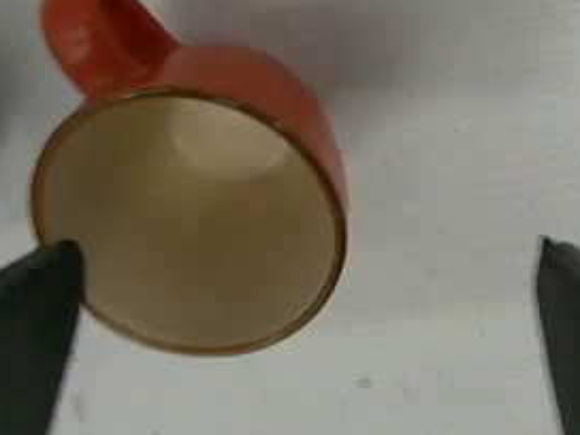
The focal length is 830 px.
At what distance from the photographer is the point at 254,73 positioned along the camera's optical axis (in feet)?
0.558

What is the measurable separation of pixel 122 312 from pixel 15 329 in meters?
0.063

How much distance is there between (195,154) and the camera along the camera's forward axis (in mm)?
218

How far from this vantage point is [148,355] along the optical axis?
10.41 inches

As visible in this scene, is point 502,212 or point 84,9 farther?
point 502,212

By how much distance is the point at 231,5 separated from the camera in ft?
0.650

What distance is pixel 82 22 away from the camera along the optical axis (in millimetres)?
156

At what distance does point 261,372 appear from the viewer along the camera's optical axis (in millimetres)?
261

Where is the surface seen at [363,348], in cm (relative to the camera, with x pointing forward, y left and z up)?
(25.0, -2.2, -3.9)

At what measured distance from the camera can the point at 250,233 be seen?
0.206m

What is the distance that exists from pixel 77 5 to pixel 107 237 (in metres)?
0.055

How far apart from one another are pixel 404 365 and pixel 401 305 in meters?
0.023

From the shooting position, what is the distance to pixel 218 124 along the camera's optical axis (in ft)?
0.702

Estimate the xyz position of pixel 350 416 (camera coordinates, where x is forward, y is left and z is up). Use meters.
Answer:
(0.266, -0.019, -0.062)

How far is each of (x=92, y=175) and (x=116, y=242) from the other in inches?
0.70

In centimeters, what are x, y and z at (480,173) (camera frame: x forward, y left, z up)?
(21.3, -5.0, 1.1)

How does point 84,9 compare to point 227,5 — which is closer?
point 84,9

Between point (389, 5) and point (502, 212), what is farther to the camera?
point (502, 212)

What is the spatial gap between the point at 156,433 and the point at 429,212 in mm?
125

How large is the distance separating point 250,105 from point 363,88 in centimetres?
5.8

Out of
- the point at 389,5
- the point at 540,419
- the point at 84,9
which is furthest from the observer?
the point at 540,419

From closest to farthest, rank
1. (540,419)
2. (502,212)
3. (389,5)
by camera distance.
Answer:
(389,5), (502,212), (540,419)

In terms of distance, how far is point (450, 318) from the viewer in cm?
23.9
